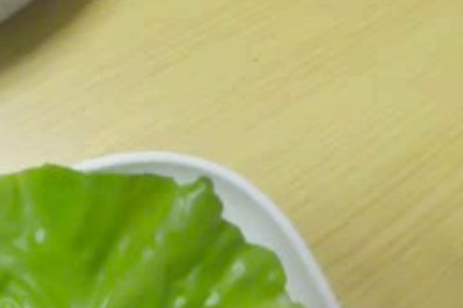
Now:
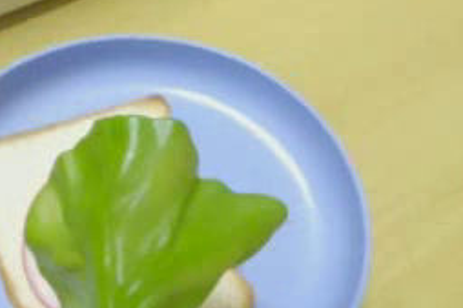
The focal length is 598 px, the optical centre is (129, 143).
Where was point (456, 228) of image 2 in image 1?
out of view
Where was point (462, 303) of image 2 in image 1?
out of view
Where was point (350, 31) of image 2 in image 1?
out of view
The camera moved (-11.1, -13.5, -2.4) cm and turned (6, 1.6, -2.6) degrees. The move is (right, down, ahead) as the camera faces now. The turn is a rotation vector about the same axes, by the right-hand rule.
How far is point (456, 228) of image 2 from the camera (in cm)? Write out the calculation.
In image 1: out of view, so can't triangulate
Estimated depth ≈ 28.3 cm
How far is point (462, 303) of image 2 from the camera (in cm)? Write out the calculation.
In image 1: out of view, so can't triangulate
Estimated depth ≈ 25.7 cm
